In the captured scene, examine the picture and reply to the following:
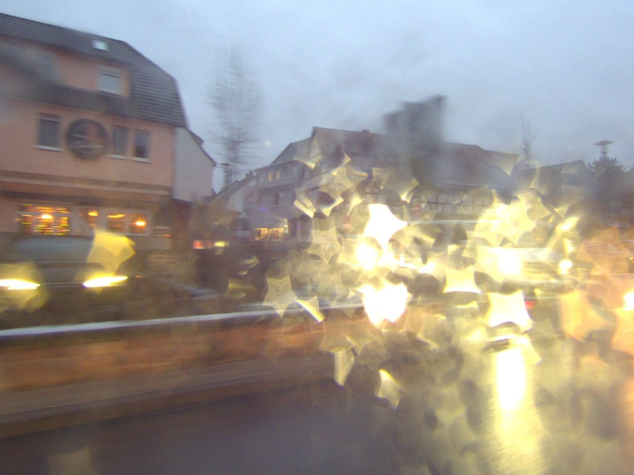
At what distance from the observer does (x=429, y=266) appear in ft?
40.9

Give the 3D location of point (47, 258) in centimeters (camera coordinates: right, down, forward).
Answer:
(-301, 23, 506)

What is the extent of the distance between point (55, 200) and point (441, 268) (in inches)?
625

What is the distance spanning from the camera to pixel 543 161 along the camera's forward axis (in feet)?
69.1

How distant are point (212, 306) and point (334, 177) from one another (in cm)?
2939

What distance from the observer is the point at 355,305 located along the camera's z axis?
20.9ft

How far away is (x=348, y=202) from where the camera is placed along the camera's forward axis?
35848 millimetres

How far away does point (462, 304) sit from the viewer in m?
10.5

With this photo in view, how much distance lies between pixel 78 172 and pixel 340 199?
20.2 m

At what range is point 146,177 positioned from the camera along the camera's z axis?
21035mm

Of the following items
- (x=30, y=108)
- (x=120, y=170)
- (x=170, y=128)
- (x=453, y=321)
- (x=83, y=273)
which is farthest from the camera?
(x=170, y=128)

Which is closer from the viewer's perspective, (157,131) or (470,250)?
(470,250)

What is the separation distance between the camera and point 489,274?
393 inches

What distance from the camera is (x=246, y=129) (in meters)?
11.1

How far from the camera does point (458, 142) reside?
4404cm

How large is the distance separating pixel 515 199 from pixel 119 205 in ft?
57.1

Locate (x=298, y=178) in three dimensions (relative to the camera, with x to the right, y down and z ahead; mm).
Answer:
(-1734, -5393, 42915)

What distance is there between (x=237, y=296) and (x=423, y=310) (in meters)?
2.80

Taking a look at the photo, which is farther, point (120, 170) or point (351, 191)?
point (351, 191)

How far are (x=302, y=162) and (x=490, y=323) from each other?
33.5m

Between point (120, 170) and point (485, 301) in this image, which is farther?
point (120, 170)

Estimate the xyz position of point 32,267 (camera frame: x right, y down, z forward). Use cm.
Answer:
(-333, 33, 531)

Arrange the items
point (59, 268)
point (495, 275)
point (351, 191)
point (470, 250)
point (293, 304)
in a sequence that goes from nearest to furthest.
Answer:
point (59, 268)
point (293, 304)
point (495, 275)
point (470, 250)
point (351, 191)
